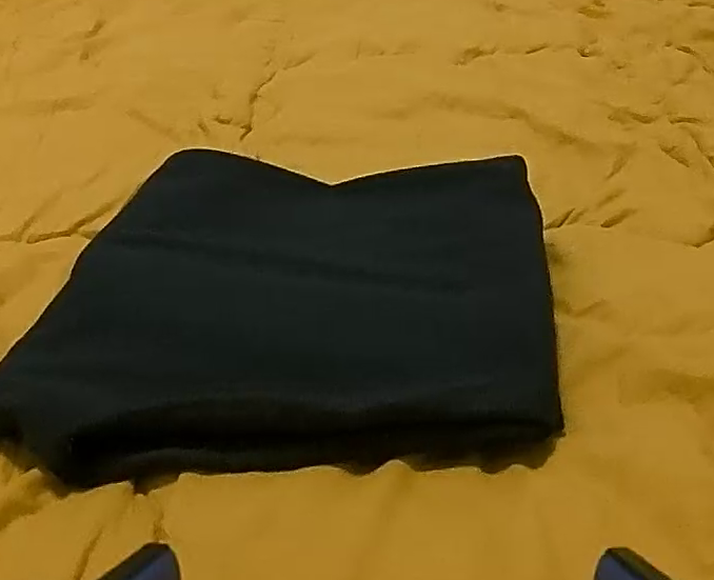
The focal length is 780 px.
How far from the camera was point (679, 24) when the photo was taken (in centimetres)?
89.0

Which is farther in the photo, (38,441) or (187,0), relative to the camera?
(187,0)

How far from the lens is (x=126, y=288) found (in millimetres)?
341

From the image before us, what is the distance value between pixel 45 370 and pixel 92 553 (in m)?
0.091

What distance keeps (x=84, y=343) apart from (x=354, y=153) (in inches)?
11.38

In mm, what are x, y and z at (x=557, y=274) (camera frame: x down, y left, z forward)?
(-9, -100, 384)

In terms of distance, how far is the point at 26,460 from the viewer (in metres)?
0.262

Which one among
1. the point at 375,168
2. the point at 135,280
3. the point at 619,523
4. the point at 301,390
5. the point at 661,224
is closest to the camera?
the point at 619,523

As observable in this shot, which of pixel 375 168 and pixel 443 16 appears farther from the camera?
pixel 443 16

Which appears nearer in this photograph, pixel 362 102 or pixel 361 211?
pixel 361 211

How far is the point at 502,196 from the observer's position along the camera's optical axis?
0.388 m

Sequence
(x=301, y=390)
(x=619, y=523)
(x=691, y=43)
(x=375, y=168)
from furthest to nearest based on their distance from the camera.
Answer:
(x=691, y=43), (x=375, y=168), (x=301, y=390), (x=619, y=523)

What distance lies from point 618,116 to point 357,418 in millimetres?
432

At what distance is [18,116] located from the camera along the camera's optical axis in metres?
0.646

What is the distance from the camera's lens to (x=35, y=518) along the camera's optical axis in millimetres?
234

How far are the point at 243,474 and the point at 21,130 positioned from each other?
1.591ft

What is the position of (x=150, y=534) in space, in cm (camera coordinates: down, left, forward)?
(7.5, 6.6, 23.1)

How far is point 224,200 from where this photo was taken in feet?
1.340

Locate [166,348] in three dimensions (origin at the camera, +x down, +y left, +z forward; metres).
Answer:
(0.022, 0.075, 0.300)

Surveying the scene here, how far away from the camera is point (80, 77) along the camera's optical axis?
0.730 m

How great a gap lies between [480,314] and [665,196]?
23.2 cm

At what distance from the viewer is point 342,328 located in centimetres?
30.8

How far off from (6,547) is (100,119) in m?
0.472
